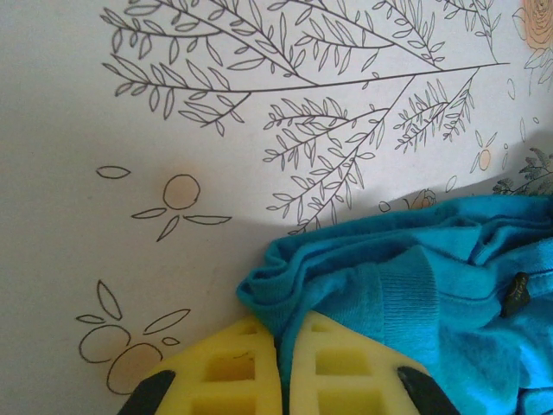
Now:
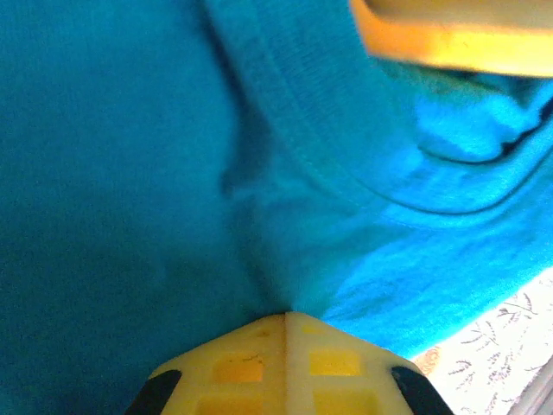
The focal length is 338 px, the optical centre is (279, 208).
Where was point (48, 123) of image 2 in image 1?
out of view
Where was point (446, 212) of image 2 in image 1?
out of view
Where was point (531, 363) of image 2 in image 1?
out of view
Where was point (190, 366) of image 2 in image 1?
on the gripper
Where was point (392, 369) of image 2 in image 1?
on the gripper
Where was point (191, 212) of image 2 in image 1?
out of view
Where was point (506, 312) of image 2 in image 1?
out of view
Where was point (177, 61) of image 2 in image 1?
out of view
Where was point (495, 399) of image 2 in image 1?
out of view
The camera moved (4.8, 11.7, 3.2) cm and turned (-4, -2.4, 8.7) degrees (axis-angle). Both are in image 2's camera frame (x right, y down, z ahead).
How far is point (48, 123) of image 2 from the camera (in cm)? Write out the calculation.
Same point in image 1: out of view, so can't triangulate
Depth ≈ 6.5 cm
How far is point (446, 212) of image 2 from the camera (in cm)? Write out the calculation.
Same point in image 1: out of view, so can't triangulate
Depth ≈ 11.7 cm
